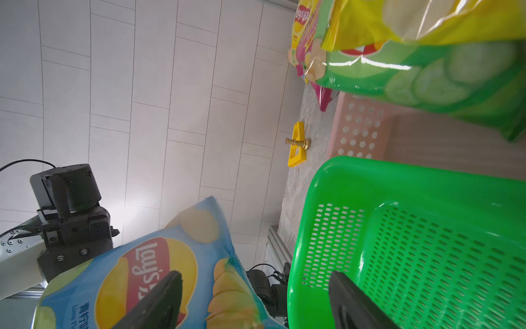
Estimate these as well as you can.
- L/R offset to the yellow bag near x=366, y=22 from the tips? Use cm. Reply in plain English.
- Close to 7.8 cm right.
- Approach-axis distance from fingertips to the yellow bag near x=366, y=22, please. Use cm. Reply in plain English.
- 10.2 cm from the fingertips.
